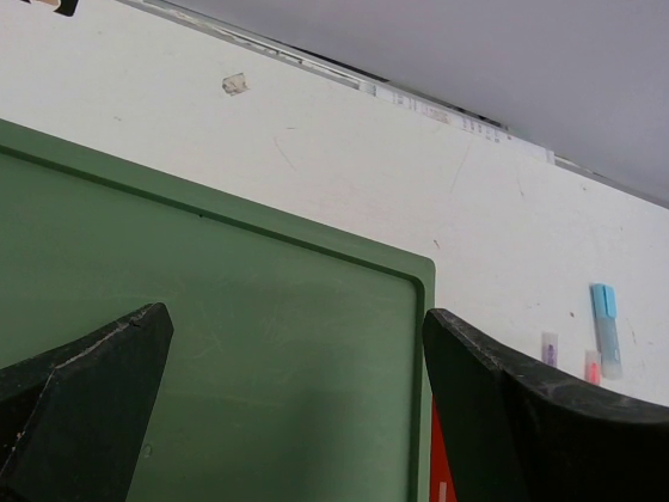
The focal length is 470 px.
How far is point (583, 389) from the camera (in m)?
0.082
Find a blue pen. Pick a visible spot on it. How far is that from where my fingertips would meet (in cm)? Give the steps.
Where the fingertips would meet: at (292, 318), depth ≈ 14.9 cm
Blue pen: at (603, 297), depth ≈ 57.8 cm
Forward = object depth − fingertip depth = 57.8 − 14.9 = 42.9 cm
Right of the fingertips ≈ 37.1 cm
Down from the fingertips ≈ 2.3 cm
Straight-line distance = √(forward² + right² + down²) = √(42.9² + 37.1² + 2.3²) = 56.8 cm
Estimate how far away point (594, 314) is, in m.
0.578
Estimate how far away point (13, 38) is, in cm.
38.8
